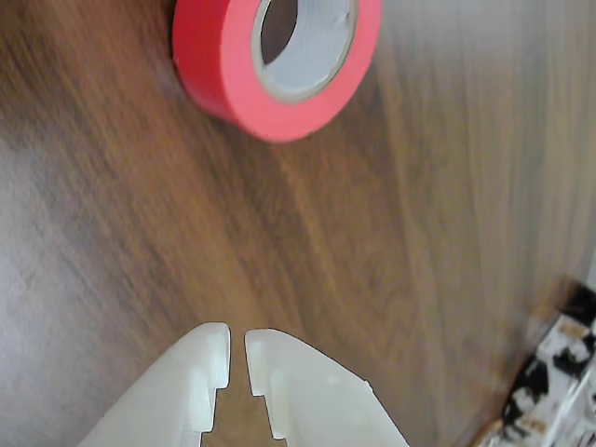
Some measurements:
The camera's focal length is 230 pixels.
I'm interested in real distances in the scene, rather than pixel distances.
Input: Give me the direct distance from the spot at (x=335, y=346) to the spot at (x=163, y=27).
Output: They're about 30.4 cm apart.
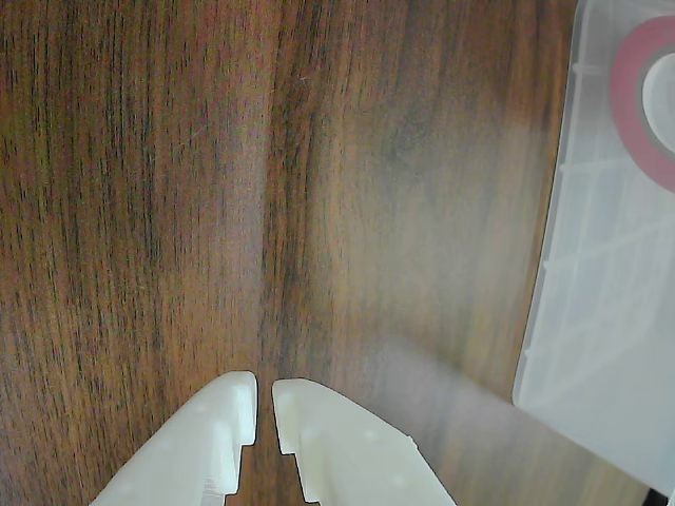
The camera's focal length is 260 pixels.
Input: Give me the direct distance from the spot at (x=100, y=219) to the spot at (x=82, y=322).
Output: They're about 4.7 cm apart.
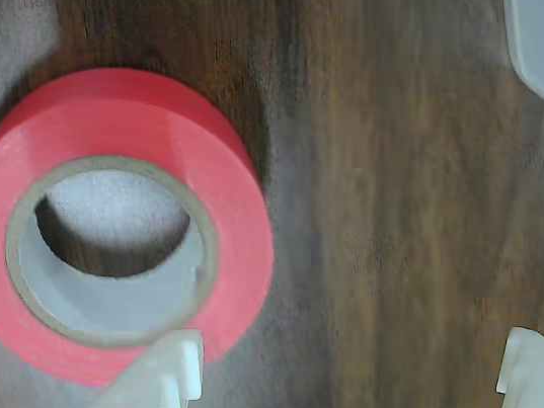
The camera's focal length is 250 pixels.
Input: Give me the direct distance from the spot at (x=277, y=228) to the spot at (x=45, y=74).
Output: They're about 13.0 cm apart.
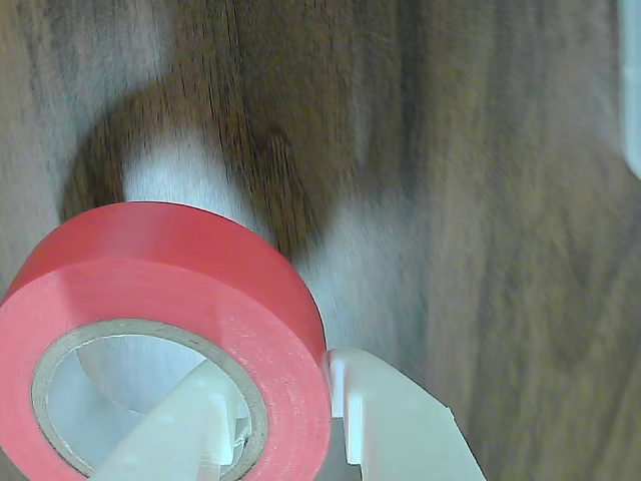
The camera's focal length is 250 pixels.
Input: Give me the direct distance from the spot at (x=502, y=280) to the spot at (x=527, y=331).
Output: They're about 4.8 cm apart.
